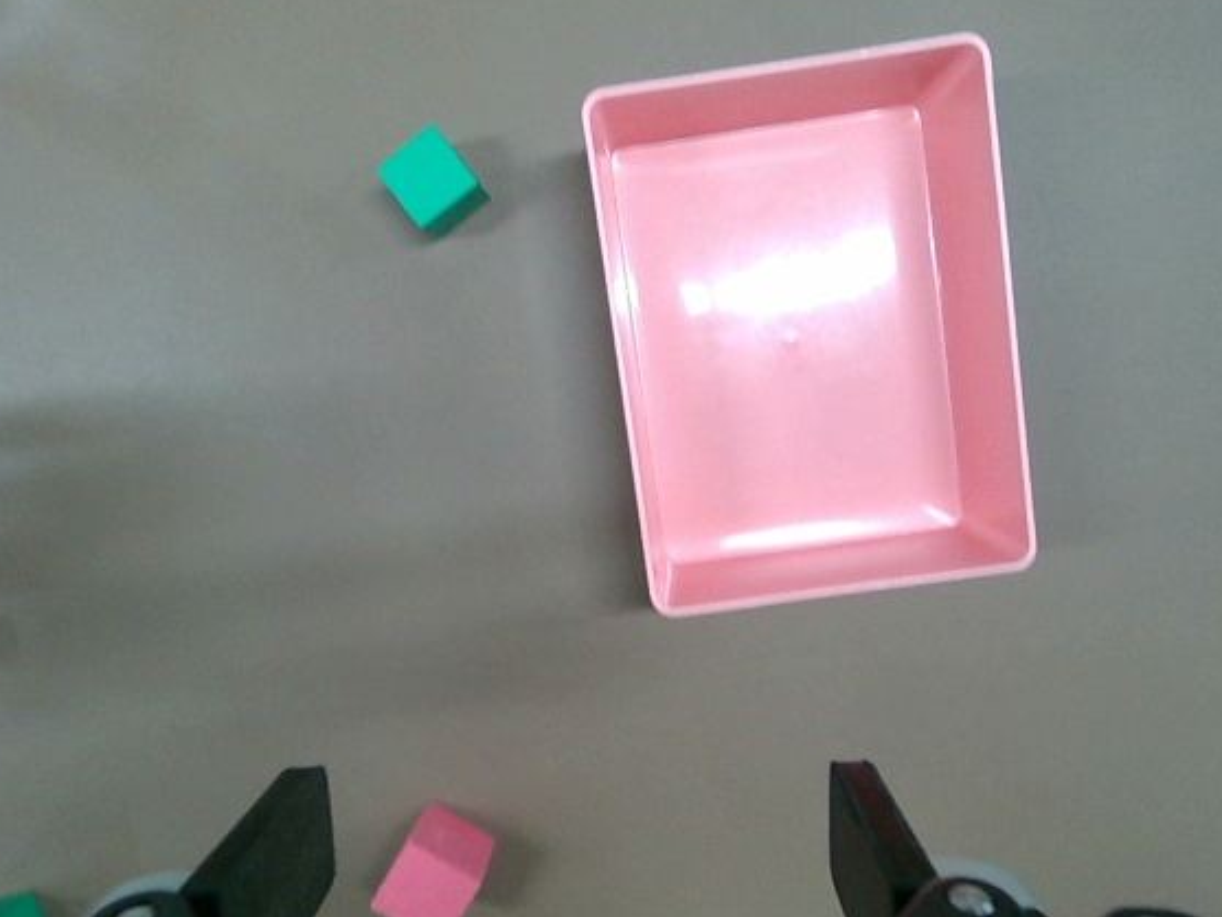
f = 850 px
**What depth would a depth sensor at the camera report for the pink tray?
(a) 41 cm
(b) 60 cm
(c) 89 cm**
b

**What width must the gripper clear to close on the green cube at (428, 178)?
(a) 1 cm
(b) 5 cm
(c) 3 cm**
b

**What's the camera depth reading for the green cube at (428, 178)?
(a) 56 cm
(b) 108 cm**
a

